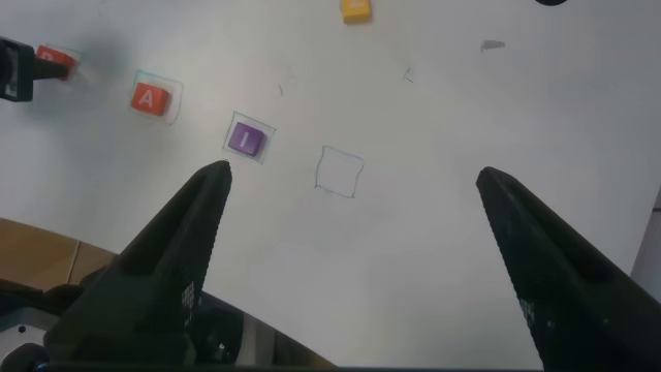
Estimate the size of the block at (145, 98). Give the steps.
Actual size ≈ 3.6 cm
Edges: (134, 94), (166, 105)
Size in the image = √((166 - 134)² + (105 - 94)²) = 34 px
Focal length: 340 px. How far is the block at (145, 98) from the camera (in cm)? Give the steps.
Depth = focal length × actual size / size in the image = 340 × 3.6 / 34 = 36.0 cm
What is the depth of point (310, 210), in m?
0.387
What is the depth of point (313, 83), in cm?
38.8
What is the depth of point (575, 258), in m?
0.087
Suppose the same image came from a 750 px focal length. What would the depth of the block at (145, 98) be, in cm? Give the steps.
Depth = focal length × actual size / size in the image = 750 × 3.6 / 34 = 79.4 cm
